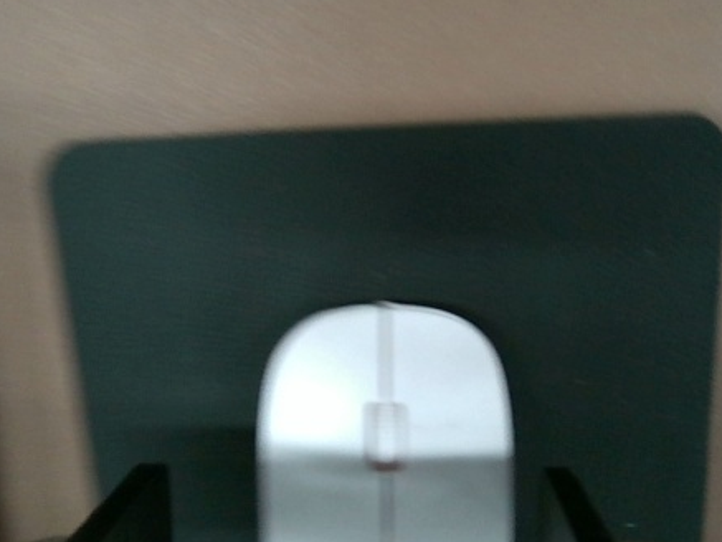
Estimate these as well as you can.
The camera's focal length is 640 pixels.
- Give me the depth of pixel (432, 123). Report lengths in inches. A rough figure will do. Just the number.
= 6
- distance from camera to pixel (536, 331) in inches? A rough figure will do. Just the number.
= 6
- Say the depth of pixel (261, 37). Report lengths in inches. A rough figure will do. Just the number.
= 6
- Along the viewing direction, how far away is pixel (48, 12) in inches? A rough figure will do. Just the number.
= 6
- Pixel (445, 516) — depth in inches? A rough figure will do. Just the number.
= 6
